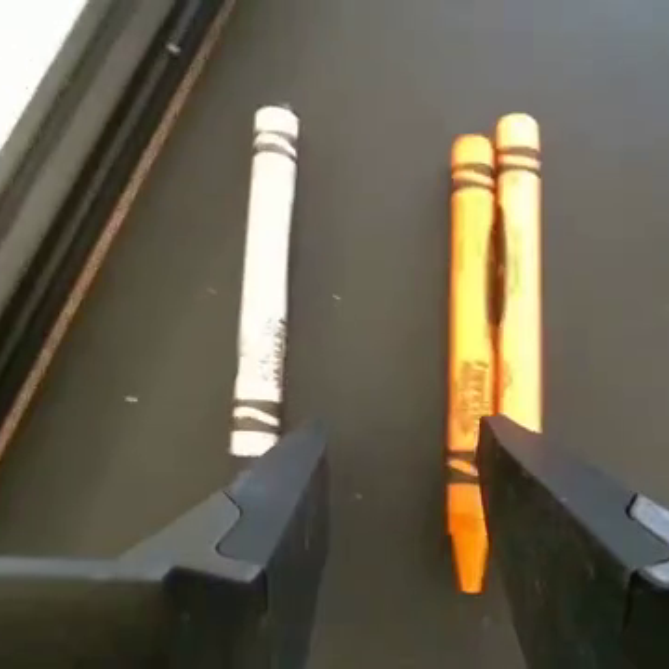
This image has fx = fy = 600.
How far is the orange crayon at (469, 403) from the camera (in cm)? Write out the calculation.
Actual span ≈ 9.2 cm
Edges: (466, 591), (475, 136)
Span in pixels = √((475 − 466)² + (591 − 136)²) = 455 px
Distance = focal length × actual span / span in pixels = 600 × 9.2 / 455 = 12.1 cm
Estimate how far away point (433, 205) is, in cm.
13.4
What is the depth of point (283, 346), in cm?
12.4
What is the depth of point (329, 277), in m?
0.132
